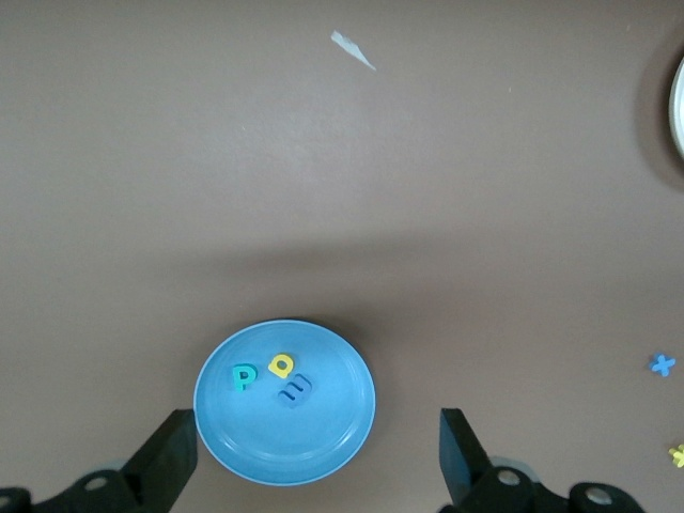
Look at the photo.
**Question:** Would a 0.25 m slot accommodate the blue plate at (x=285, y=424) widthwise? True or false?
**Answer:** true

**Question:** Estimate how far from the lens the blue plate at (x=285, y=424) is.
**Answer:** about 18.7 in

